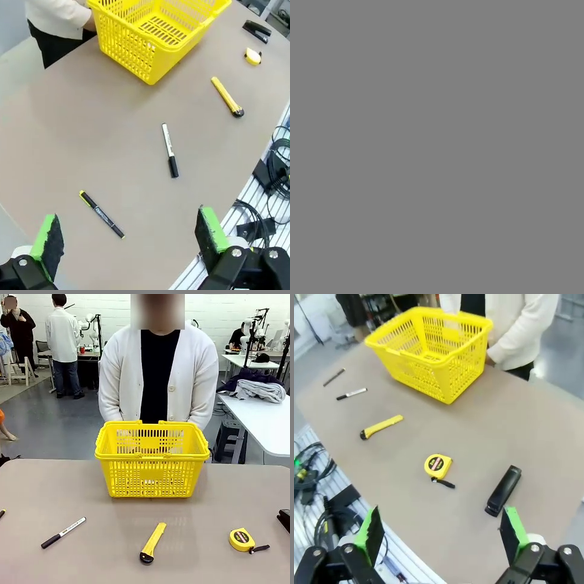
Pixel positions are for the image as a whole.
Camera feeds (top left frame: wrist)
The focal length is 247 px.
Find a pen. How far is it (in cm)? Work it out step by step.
Pixel: (102, 213)
Opposite edges: (80, 192), (123, 237)
Span in the image = √((123 − 80)² + (237 − 192)²) = 62 px
Actual span ≈ 13.1 cm
Depth = focal length × actual span / span in the image = 247 × 13.1 / 62 = 52.2 cm
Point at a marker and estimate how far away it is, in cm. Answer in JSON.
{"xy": [169, 148], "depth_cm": 57.7}
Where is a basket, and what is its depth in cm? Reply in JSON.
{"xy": [157, 18], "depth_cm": 76.1}
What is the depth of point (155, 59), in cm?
51.6
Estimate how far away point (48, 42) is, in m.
0.804
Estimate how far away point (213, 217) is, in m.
0.129
